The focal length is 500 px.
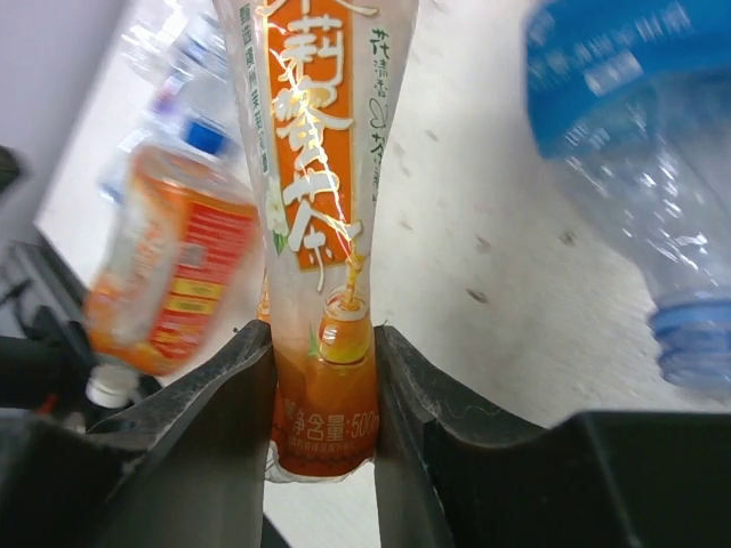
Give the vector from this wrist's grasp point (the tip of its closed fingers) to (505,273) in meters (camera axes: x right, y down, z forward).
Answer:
(0.074, -0.018, 0.073)

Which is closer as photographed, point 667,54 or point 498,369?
point 667,54

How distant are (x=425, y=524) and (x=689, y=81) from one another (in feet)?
0.540

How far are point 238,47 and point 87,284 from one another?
0.444 m

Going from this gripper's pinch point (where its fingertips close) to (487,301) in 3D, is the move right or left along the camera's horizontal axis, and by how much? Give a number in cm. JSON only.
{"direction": "right", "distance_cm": 6.7}

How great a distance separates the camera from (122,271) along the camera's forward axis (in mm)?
351

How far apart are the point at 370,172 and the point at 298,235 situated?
0.83 inches

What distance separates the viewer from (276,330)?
116 mm

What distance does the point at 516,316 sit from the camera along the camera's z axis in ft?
0.702

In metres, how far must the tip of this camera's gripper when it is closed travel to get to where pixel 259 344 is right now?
0.031

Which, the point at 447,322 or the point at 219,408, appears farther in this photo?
the point at 447,322

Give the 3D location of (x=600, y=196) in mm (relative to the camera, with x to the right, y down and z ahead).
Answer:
(83, -27, 180)

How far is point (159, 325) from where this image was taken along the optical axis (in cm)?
30.3

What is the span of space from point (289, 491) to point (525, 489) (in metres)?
0.242

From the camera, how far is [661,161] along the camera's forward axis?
16.9cm

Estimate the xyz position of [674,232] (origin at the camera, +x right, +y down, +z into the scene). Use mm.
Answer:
(97, -13, 162)

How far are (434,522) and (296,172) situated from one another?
0.240 feet

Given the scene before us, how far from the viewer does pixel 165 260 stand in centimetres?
30.2

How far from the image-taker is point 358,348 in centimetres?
11.1

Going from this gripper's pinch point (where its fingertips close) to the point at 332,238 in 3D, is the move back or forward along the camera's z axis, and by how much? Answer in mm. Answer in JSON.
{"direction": "back", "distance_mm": 41}

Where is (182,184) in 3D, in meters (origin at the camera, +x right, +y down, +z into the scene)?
(-0.110, -0.054, 0.291)

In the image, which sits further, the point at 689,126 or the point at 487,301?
the point at 487,301

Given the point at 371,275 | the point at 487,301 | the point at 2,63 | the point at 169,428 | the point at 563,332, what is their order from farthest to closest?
the point at 2,63 > the point at 371,275 > the point at 487,301 > the point at 563,332 > the point at 169,428

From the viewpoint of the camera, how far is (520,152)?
23.3 cm

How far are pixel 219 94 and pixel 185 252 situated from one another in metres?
0.163

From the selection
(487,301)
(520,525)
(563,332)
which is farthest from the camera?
(487,301)

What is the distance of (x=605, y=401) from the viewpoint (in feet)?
0.611
